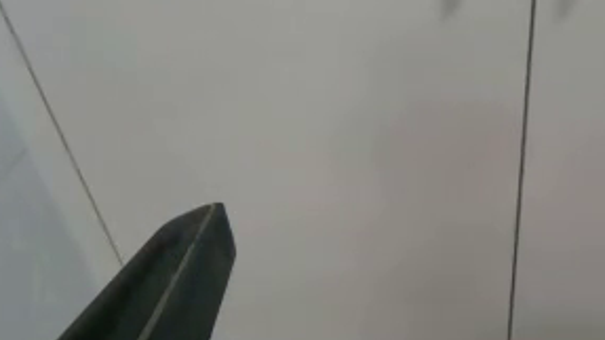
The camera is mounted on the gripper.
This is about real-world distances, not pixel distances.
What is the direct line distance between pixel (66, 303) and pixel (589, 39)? 51.4 centimeters
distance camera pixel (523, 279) 62.5 centimeters
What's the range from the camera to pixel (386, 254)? 63.9 centimeters
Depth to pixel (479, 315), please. 66.7 centimeters
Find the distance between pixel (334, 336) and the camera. 72.4 centimeters
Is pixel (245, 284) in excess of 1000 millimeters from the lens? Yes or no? no
